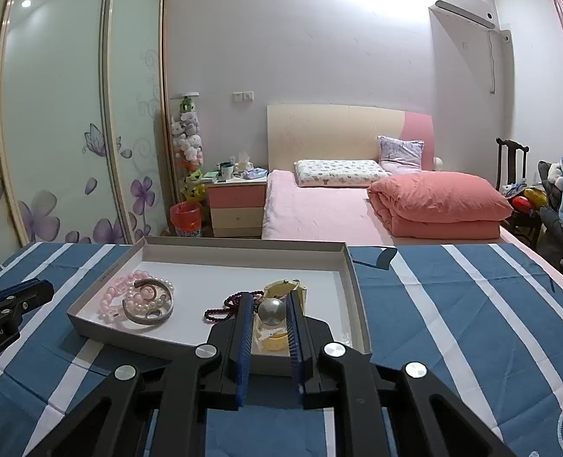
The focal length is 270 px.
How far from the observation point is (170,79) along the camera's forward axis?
1.918 metres

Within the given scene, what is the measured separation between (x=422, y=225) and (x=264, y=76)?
66.83 inches

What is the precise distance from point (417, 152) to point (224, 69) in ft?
5.807

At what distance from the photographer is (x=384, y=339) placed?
0.250m

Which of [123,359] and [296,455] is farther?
[123,359]

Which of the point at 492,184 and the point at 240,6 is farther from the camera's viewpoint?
the point at 492,184

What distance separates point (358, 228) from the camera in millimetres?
1237

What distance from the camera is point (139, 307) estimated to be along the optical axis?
28.2 cm

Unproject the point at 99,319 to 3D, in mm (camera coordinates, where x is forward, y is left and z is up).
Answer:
(262, 227, -114)

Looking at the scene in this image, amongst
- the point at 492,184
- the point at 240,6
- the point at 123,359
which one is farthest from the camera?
the point at 492,184

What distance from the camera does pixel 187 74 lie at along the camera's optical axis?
191.3cm

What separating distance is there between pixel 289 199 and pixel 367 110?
44.38 inches

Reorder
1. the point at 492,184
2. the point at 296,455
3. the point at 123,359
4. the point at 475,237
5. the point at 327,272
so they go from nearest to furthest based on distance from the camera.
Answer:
1. the point at 296,455
2. the point at 123,359
3. the point at 327,272
4. the point at 475,237
5. the point at 492,184

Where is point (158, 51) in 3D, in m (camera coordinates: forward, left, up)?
(1.736, 1.033, 1.541)

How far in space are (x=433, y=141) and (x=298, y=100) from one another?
1.317 meters

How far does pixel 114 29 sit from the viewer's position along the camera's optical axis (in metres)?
1.083

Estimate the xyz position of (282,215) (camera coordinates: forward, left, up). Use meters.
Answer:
(1.382, -0.003, 0.069)

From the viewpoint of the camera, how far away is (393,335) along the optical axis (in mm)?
254

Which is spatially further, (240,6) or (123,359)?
(240,6)

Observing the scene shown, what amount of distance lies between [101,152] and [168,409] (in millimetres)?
1645

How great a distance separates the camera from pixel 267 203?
163.4cm

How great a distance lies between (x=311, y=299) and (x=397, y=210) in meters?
0.964

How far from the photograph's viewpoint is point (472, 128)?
203.0cm
